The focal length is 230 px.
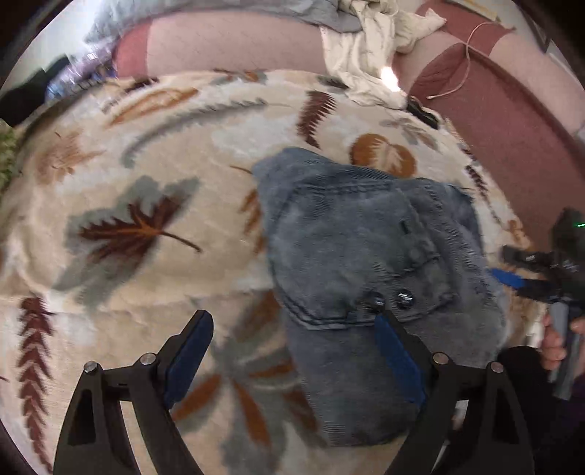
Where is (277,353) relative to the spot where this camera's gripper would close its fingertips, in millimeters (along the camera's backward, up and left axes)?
(-9, -33, 9)

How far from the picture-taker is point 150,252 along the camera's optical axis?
155mm

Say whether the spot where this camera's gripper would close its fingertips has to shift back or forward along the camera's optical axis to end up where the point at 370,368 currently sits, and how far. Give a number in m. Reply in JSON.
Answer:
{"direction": "back", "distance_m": 0.022}

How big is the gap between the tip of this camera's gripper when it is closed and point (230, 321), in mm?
45

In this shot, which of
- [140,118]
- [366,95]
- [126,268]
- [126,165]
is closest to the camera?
[126,268]

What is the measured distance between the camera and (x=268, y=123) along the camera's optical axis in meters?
0.276

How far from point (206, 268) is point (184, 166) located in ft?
0.410

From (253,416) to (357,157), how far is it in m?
0.312

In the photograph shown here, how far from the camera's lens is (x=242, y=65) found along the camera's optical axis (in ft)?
1.216

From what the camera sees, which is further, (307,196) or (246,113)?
(246,113)

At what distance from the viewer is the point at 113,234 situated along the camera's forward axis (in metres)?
0.154

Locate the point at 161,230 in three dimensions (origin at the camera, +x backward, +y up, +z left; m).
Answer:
(-0.167, 0.018, 0.111)

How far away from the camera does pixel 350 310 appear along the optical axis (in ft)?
0.411

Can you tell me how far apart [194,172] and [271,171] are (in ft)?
0.277

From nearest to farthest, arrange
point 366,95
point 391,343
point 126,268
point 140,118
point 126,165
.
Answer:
point 391,343 < point 126,268 < point 126,165 < point 140,118 < point 366,95

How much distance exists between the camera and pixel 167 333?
0.129 meters

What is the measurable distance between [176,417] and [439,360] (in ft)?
0.494

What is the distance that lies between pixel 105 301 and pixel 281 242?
0.144m

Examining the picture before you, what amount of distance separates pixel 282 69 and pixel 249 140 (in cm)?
31.8

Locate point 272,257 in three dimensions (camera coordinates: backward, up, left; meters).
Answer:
(-0.154, -0.004, 0.013)

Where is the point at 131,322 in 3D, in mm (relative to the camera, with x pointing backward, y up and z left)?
(-124, -50, 113)

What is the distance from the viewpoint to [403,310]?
0.123 metres

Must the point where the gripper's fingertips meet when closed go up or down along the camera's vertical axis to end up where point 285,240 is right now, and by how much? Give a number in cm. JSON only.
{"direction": "up", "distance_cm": 4.3}

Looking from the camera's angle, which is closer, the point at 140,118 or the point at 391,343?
the point at 391,343

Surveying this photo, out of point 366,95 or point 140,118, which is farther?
point 366,95

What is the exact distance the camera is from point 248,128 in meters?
0.261

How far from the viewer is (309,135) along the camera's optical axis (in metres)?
0.282
